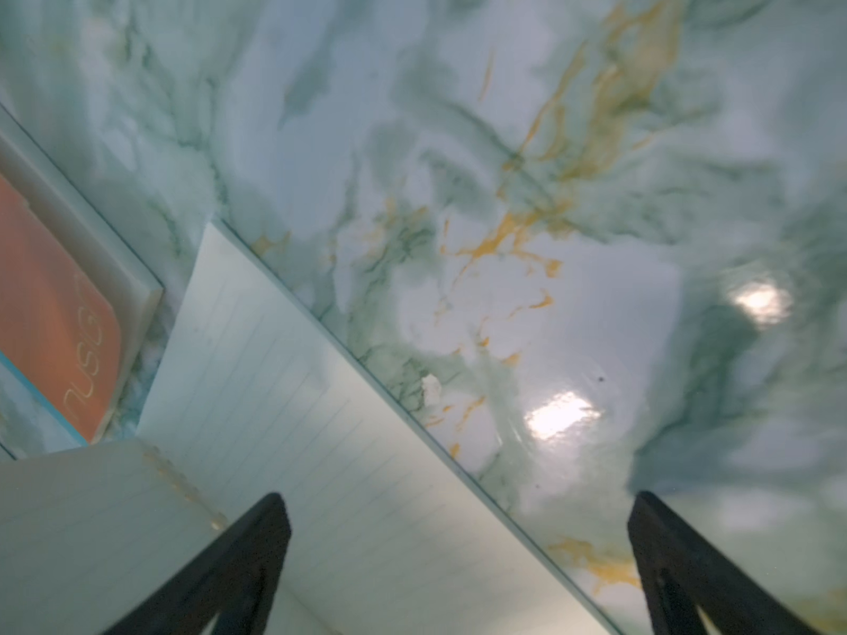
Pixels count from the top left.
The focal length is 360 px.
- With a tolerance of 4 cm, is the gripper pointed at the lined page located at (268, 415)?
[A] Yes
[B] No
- B
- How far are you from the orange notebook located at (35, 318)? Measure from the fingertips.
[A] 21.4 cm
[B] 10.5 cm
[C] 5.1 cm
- A
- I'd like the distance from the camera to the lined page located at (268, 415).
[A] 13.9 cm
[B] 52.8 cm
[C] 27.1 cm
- A
